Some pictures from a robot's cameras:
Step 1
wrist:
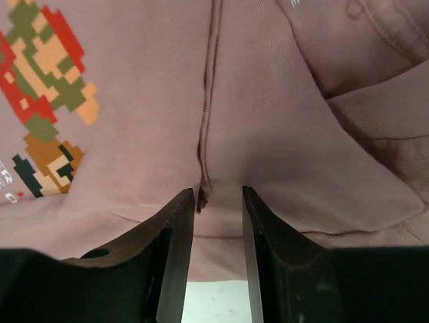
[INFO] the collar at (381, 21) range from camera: 104 millimetres
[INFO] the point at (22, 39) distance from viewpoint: 195 millimetres
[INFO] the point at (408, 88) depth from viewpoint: 104 millimetres
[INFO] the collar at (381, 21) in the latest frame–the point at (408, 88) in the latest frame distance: 25 millimetres
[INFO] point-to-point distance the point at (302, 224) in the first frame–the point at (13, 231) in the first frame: 282 millimetres
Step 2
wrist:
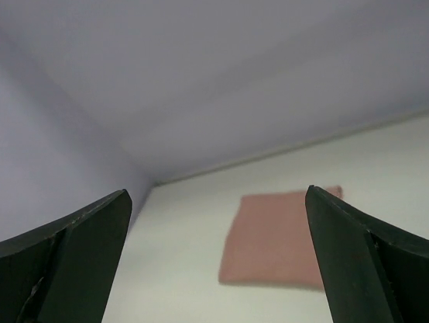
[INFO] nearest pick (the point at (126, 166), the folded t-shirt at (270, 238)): the folded t-shirt at (270, 238)
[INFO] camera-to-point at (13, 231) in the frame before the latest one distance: 301 millimetres
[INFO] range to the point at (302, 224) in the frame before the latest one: 152 millimetres
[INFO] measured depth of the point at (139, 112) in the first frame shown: 169 millimetres
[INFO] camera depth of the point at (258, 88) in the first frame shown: 131 millimetres
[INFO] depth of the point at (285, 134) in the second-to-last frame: 134 millimetres
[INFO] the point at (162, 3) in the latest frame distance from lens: 675 millimetres
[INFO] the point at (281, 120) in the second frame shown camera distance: 823 millimetres
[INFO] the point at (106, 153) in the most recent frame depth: 1078 millimetres
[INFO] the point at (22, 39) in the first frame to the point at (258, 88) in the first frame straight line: 161 millimetres
